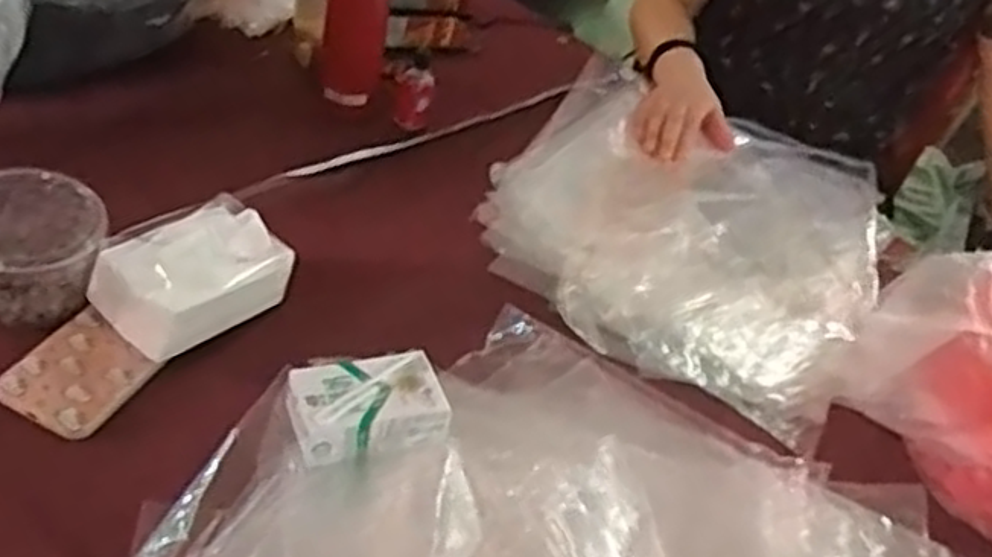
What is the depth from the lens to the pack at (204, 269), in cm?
78.4
